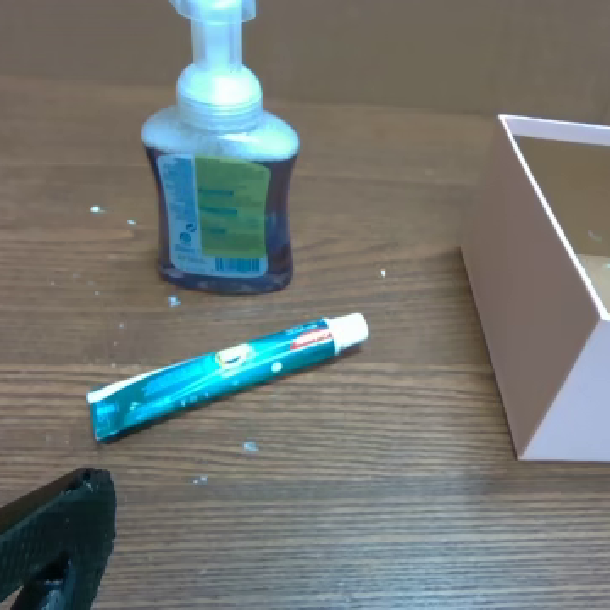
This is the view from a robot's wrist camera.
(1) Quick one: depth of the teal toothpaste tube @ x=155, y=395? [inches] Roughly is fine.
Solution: The teal toothpaste tube @ x=155, y=395 sits about 10 in away.
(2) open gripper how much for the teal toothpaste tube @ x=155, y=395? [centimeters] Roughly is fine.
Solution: I'd put it at 2 cm.
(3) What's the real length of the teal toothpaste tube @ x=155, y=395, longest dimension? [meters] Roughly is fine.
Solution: Roughly 0.15 m.
